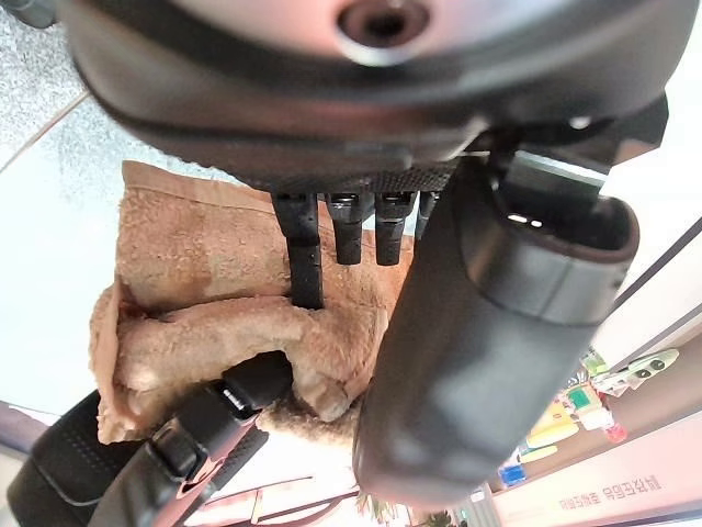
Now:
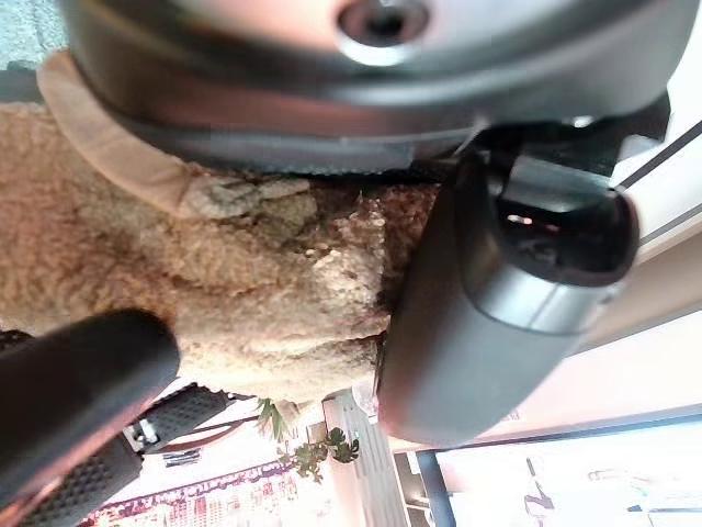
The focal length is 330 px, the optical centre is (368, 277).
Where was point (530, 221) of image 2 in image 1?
on the gripper
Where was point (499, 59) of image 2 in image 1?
on the gripper
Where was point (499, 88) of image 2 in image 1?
on the gripper
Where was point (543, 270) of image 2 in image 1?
on the gripper
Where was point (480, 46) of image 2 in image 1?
on the gripper
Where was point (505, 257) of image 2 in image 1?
on the gripper
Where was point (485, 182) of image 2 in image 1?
on the gripper
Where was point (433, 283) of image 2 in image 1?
on the gripper
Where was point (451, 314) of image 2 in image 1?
on the gripper
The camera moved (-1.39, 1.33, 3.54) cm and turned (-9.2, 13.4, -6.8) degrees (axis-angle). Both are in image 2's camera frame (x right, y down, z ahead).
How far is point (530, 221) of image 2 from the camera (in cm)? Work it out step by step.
In image 1: it moves with the camera, so can't triangulate
Depth by eye ~ 5.9 cm
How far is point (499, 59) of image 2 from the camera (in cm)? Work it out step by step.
In image 1: it moves with the camera, so can't triangulate
Depth by eye ~ 4.4 cm
